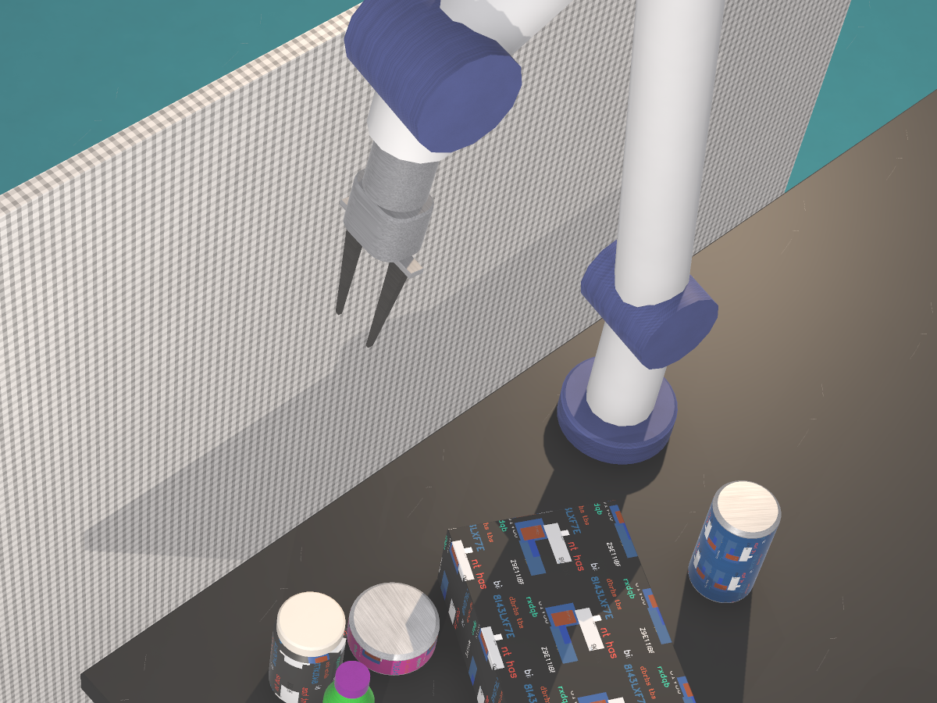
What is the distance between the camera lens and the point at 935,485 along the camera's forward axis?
2.225 meters

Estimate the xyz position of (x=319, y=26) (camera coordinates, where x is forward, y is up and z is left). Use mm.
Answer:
(1982, 300, 137)

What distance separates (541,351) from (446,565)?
32.10 inches

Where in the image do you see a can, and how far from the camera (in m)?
(393, 629), 1.995 m

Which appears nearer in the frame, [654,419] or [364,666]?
[364,666]

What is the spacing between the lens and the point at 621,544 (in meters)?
2.026

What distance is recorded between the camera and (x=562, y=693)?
1917 millimetres

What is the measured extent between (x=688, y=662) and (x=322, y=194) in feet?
1.918

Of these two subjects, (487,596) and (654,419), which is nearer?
(487,596)

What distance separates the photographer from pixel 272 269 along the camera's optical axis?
2.172 metres

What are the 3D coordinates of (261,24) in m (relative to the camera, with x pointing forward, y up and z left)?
(3.446, 0.524, 0.331)

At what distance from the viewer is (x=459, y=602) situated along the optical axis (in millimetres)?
2010

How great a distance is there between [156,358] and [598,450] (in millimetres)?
452

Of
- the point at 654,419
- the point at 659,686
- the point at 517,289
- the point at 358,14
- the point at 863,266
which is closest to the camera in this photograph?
the point at 358,14

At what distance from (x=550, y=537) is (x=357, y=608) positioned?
0.635ft

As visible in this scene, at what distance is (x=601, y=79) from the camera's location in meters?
2.426

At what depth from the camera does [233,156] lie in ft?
6.515

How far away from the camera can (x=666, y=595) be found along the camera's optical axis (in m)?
2.099
